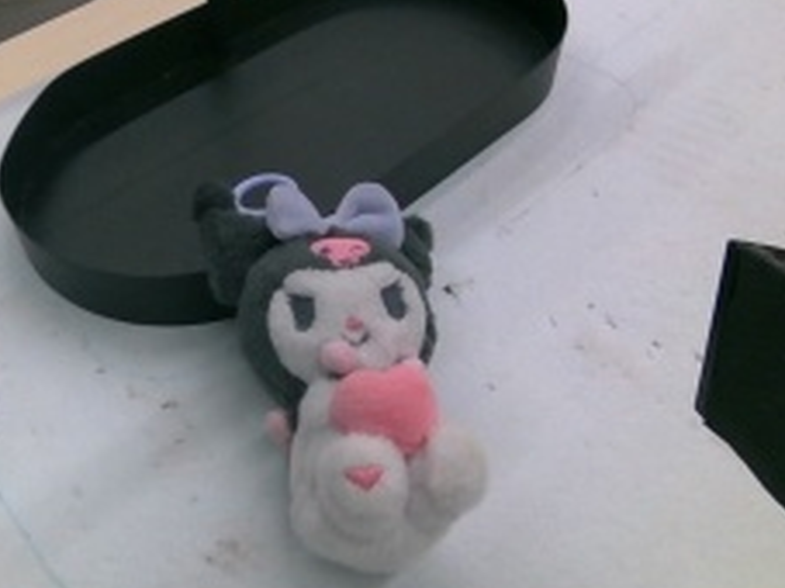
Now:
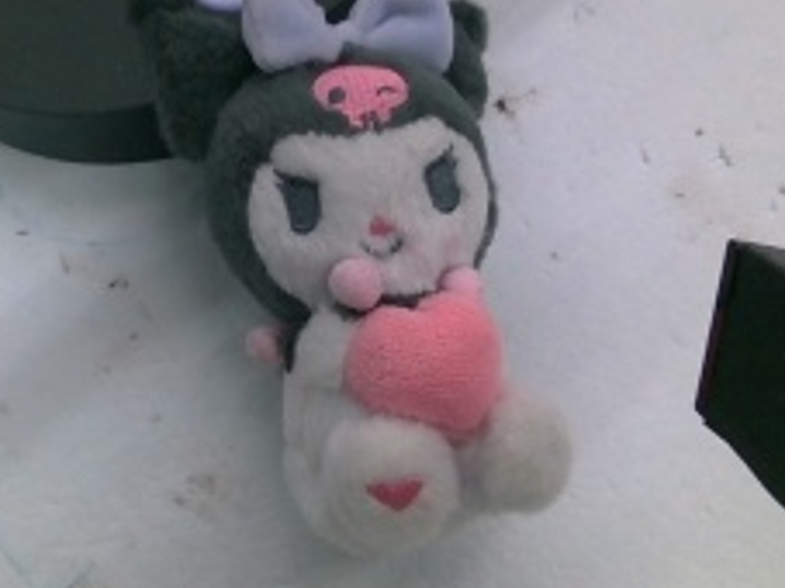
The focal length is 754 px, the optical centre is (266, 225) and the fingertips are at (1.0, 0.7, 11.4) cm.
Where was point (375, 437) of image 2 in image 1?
[350, 441]
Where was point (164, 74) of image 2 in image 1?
[214, 246]
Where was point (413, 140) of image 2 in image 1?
[372, 272]
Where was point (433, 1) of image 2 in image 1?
[389, 205]
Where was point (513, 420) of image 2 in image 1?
[443, 436]
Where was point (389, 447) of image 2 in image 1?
[359, 446]
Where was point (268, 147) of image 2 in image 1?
[281, 278]
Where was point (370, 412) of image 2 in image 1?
[347, 432]
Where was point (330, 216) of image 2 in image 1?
[320, 317]
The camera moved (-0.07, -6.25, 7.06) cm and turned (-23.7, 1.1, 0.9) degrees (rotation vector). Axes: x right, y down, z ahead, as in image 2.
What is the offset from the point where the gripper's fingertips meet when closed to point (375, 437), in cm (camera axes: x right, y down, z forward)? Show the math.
In image 1: (350, 441)
Lens distortion: small
Corrected for the turn = (350, 441) rotated by (23.7, -1.1, -0.9) degrees = (334, 122)
Disparity in y = 122 - 437 = -315 px
Pixels from centre = 122 - 225 = -103 px
Depth = (focal length · move down - pixels from centre · move ahead) / disparity = (754 · (-6.25) - (-103) · 7.06) / (-315) = (-4712.5 - (-727.18)) / (-315) = -3985.32 / (-315) = 12.7 cm
Right of the camera = (x - centre x) · depth / focal length = (375 - 266) · 12.7 / 754 = 1.8 cm
Down from the camera = (y - centre y) · depth / focal length = (437 - 225) · 12.7 / 754 = 3.6 cm
Offset = (right, down, depth) - fingertips = (1.8, 3.6, 12.7) - (1.0, 0.7, 11.4) = (0.8, 2.9, 1.3) cm
Would the fingertips close on that exact spot? no
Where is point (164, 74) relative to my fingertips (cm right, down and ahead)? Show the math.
In image 1: (214, 246)
Lens distortion: small
Corrected for the turn = (214, 246) rotated by (23.7, -1.1, -0.9) degrees = (192, -80)
Disparity in y = -80 - 74 = -154 px
Pixels from centre = -80 - 225 = -305 px
Depth = (focal length · move down - pixels from centre · move ahead) / disparity = (754 · (-6.25) - (-305) · 7.06) / (-154) = (-4712.5 - (-2153.3)) / (-154) = -2559.2 / (-154) = 16.6 cm
Right of the camera = (x - centre x) · depth / focal length = (164 - 266) · 16.6 / 754 = -2.2 cm
Down from the camera = (y - centre y) · depth / focal length = (74 - 225) · 16.6 / 754 = -3.3 cm
Offset = (right, down, depth) - fingertips = (-2.2, -3.3, 16.6) - (1.0, 0.7, 11.4) = (-3.2, -4.0, 5.2) cm
Would the fingertips close on that exact spot? no
